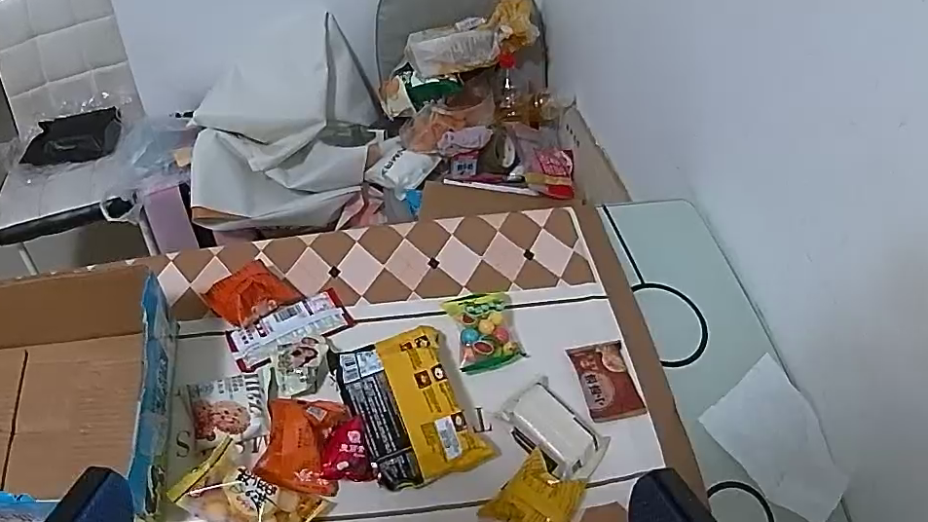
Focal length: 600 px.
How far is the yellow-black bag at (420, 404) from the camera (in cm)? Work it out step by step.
Actual size ≈ 9.7 cm
Endpoints: (360, 429), (458, 389)
Apparent size = sqrt((458 - 360)^2 + (429 - 389)^2) = 106 px
Depth = focal length * actual size / apparent size = 600 * 9.7 / 106 = 54.9 cm
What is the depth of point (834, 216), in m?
0.490
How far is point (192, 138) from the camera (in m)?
1.189
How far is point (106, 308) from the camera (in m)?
0.604
